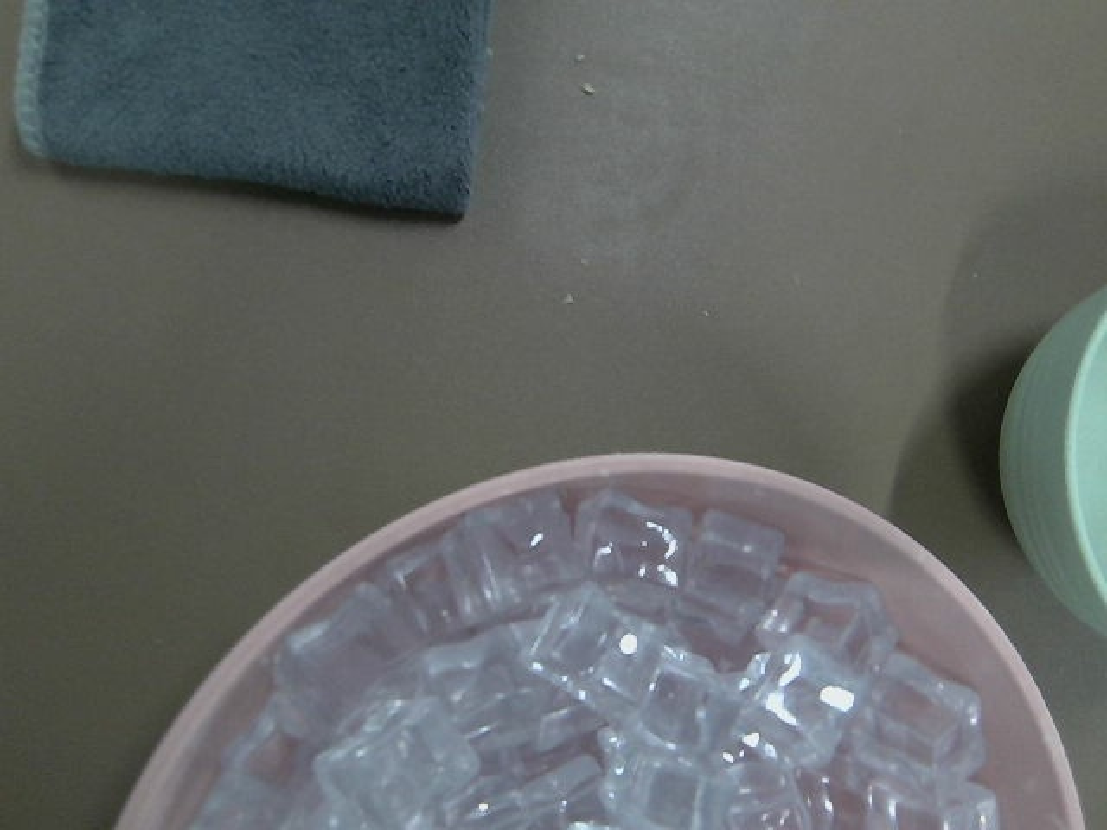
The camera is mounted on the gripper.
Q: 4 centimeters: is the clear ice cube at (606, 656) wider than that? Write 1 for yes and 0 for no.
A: 0
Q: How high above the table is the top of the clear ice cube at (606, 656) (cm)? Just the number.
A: 6.9
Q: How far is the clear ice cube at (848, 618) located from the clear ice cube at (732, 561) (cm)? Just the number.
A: 3.0
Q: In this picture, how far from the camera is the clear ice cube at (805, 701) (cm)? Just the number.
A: 18.9
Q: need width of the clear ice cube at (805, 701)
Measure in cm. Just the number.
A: 2.3
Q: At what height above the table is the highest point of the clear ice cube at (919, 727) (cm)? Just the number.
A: 8.7
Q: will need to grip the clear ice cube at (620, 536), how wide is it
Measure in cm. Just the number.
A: 1.9
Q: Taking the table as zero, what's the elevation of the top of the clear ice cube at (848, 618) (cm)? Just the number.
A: 7.7
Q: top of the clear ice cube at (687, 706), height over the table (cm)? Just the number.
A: 6.9
